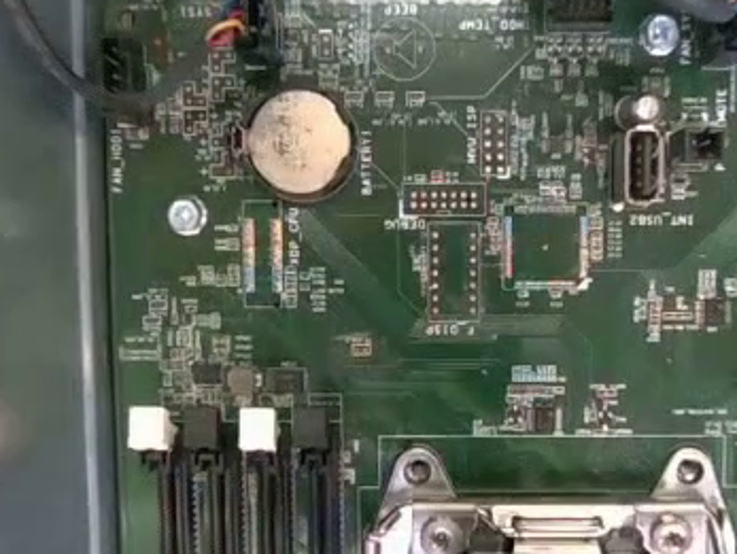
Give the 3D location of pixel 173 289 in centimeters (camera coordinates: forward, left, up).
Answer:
(17.8, 4.0, -0.3)

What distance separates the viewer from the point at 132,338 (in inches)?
7.05

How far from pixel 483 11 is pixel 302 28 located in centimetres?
3.7

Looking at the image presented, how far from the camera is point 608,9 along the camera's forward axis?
166 millimetres

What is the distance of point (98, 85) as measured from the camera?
169 millimetres

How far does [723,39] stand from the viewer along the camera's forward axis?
0.504 ft

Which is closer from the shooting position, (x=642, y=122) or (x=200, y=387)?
(x=642, y=122)

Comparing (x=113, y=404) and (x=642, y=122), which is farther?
(x=113, y=404)

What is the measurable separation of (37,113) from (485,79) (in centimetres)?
8.4

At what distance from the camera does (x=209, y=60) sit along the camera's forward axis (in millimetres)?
175

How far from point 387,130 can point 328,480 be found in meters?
0.073

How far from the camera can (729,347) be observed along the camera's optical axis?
16.8 centimetres

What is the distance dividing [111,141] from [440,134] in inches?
2.64

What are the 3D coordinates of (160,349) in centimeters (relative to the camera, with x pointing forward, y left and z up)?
(17.9, 4.3, -1.5)

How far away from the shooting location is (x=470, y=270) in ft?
0.565

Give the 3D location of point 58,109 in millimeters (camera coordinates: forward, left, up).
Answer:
(164, 58, 31)

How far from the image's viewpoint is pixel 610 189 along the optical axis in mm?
168

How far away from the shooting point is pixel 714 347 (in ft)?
0.551
